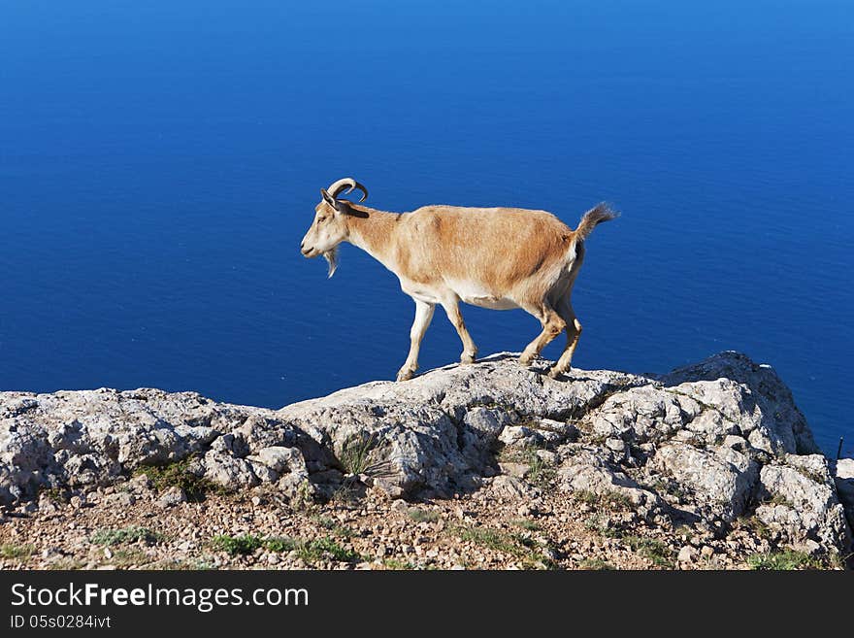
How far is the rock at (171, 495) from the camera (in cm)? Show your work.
Endpoints: (158, 499), (185, 499)
Actual size ~ 30.8 cm
Size in the image = 185 - 158 = 27 px
Focal length ~ 1020 px
Depth = focal length * actual size / size in the image = 1020 * 30.8 / 27 = 1163.6 cm
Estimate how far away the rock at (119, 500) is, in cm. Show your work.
Endpoints: (106, 500), (136, 498)
Actual size ~ 33.2 cm
Size in the image = sqrt((136 - 106)**2 + (500 - 498)**2) = 30 px
Depth = focal length * actual size / size in the image = 1020 * 33.2 / 30 = 1128.8 cm
